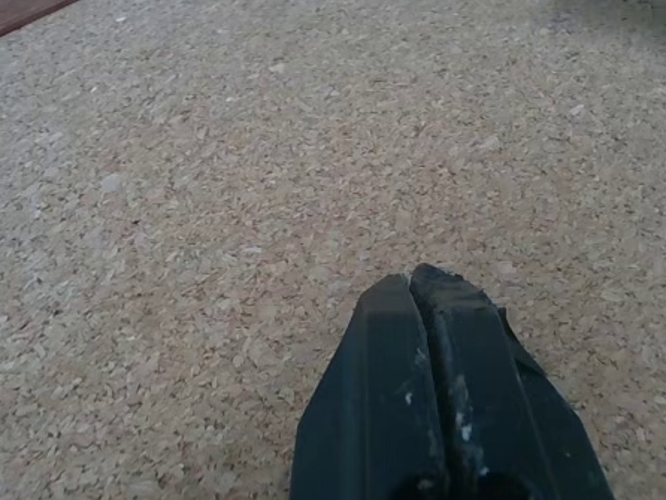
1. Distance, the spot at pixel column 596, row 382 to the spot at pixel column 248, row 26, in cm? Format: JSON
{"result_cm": 13.5}
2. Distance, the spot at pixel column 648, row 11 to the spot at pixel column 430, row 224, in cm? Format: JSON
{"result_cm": 10.5}
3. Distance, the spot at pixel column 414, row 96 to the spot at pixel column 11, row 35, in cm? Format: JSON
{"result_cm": 12.4}
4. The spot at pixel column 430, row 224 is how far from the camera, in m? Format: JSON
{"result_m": 0.119}
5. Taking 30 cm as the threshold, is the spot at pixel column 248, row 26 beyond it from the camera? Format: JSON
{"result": false}
